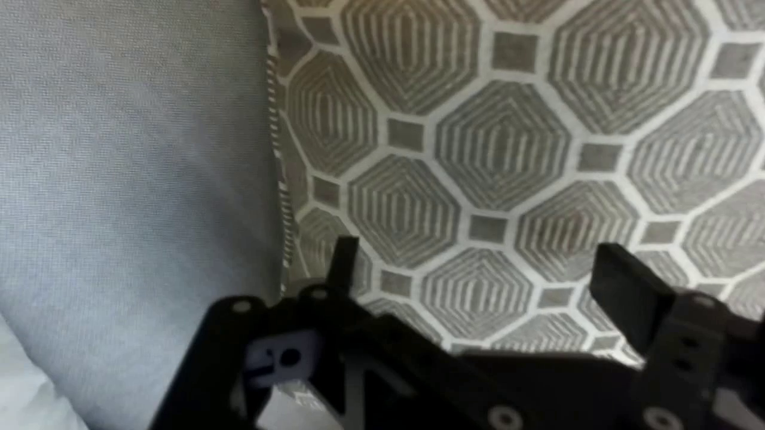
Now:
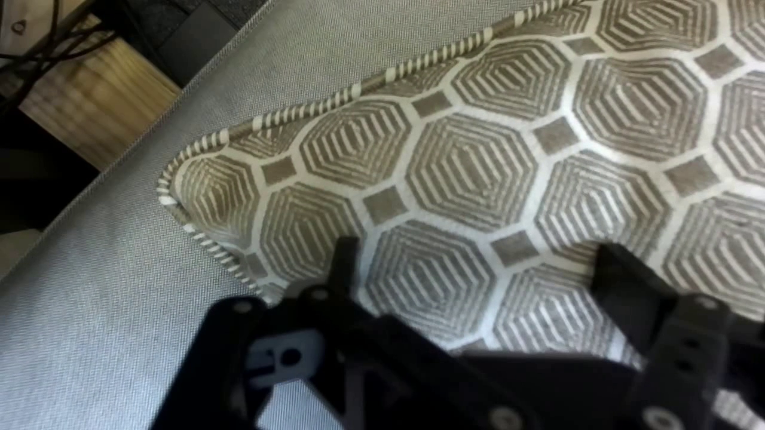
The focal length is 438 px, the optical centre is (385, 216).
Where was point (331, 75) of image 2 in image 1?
out of view
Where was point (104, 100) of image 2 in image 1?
out of view
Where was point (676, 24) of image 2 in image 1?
out of view
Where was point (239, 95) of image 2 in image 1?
out of view
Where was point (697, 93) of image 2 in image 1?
out of view
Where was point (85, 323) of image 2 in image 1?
out of view
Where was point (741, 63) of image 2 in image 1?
out of view
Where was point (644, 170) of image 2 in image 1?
out of view
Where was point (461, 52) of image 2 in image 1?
out of view
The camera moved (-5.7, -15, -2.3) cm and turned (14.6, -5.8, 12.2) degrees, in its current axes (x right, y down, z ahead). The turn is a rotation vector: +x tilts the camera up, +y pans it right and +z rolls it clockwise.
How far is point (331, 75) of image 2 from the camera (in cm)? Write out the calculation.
Match in image 1: out of view, so can't triangulate
Depth by eye ~ 26.0 cm
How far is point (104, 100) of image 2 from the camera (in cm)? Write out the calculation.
Match in image 1: out of view, so can't triangulate
Depth by eye ~ 48.9 cm
